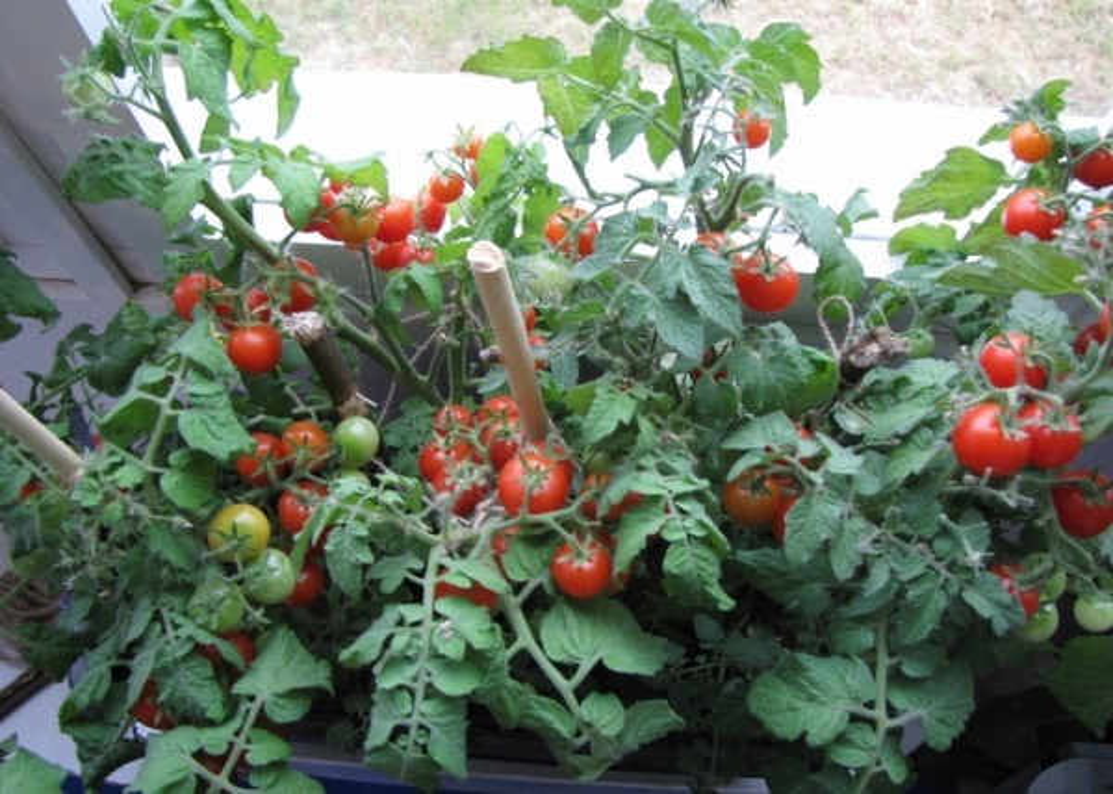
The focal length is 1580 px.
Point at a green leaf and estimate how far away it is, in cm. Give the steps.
Pixel: (1019, 269)
Edges: (939, 277), (1084, 269)
Span in the image = sqrt((1084 - 939)^2 + (277 - 269)^2) = 145 px
Real span ≈ 5.6 cm
Distance from the camera = focal length * real span / span in the image = 1580 * 5.6 / 145 = 61.0 cm
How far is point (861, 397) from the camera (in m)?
0.70
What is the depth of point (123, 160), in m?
0.65
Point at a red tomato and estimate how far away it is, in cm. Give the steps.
Pixel: (989, 442)
Edges: (959, 418), (1021, 468)
Span in the image = sqrt((1021 - 959)^2 + (468 - 418)^2) = 80 px
Real span ≈ 3.0 cm
Distance from the camera = focal length * real span / span in the image = 1580 * 3.0 / 80 = 59.2 cm
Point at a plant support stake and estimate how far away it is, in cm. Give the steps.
Pixel: (509, 336)
Edges: (481, 242), (542, 440)
Span in the image = sqrt((542 - 481)^2 + (440 - 242)^2) = 207 px
Real span ≈ 8.0 cm
Distance from the camera = focal length * real span / span in the image = 1580 * 8.0 / 207 = 61.1 cm
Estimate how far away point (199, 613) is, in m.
0.65
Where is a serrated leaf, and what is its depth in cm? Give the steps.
Pixel: (811, 696)
Edges: (750, 709), (872, 681)
Span in the image = sqrt((872 - 750)^2 + (709 - 681)^2) = 125 px
Real span ≈ 5.1 cm
Distance from the camera = focal length * real span / span in the image = 1580 * 5.1 / 125 = 64.5 cm
